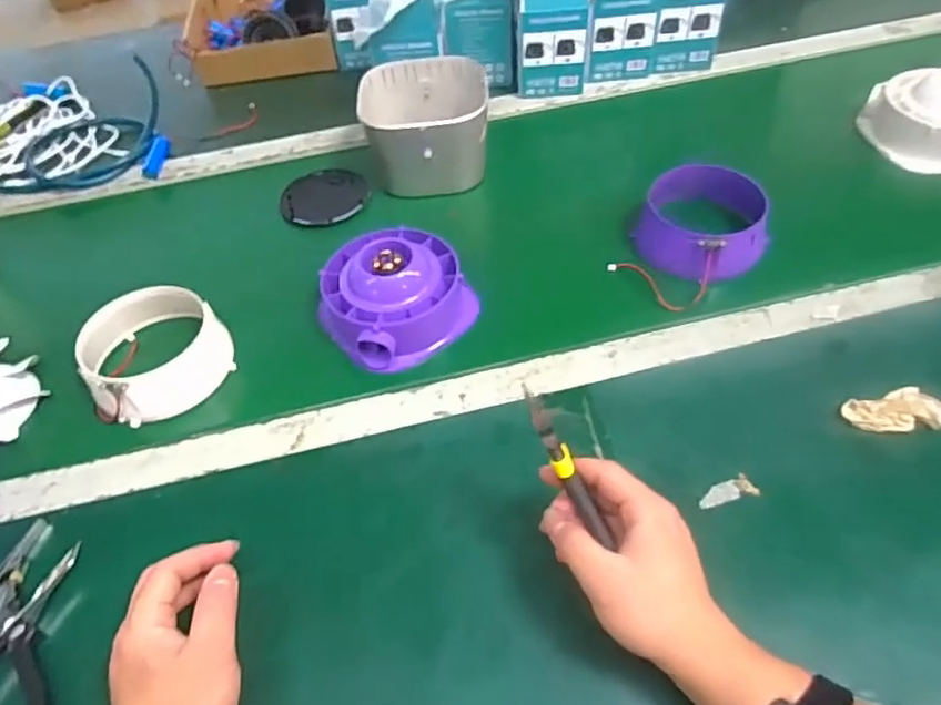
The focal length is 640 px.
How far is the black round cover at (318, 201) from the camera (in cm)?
77.7
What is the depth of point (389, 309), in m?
0.573
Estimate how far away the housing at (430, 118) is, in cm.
75.6
